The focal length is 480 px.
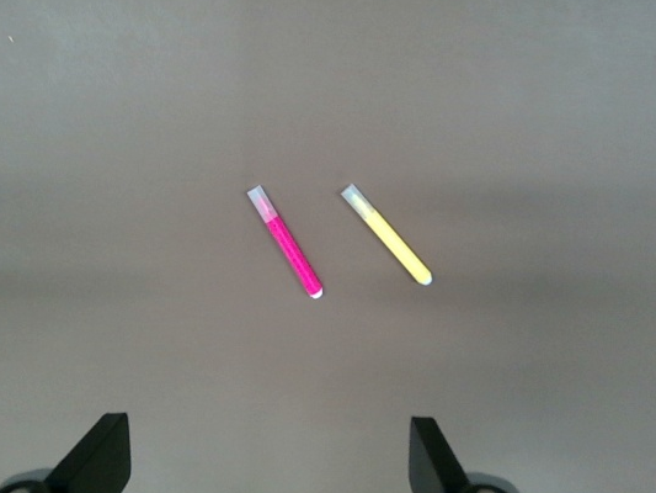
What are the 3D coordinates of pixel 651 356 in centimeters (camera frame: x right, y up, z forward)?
(36.5, -12.5, 54.8)

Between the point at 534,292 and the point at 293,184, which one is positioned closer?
the point at 293,184

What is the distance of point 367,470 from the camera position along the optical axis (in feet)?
1.932

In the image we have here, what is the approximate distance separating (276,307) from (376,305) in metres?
0.108

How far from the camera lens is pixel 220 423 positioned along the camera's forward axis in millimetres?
562

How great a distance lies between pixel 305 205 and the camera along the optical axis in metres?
0.483

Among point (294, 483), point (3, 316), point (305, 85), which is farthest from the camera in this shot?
point (294, 483)

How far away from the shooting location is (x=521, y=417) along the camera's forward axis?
1.868 feet

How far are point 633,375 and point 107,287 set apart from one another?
60.0 cm

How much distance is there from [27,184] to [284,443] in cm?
40.8

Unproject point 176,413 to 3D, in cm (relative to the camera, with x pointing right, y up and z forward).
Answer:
(-18.1, -19.9, 55.6)

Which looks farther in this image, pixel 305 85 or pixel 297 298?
pixel 297 298

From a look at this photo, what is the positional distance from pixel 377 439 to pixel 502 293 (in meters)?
0.230

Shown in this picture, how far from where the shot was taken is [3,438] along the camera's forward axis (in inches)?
22.08

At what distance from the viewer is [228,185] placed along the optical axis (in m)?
0.474

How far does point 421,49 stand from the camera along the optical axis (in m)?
0.442

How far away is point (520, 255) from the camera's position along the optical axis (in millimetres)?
506

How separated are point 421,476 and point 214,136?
392mm

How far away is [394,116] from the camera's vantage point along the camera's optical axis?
459mm

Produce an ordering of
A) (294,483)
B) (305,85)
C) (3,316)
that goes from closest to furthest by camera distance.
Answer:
(305,85) → (3,316) → (294,483)

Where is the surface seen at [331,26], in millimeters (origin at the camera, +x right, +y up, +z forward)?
(3, 199, 433)

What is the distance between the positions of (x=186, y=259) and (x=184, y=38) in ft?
0.705

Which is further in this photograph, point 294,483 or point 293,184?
point 294,483
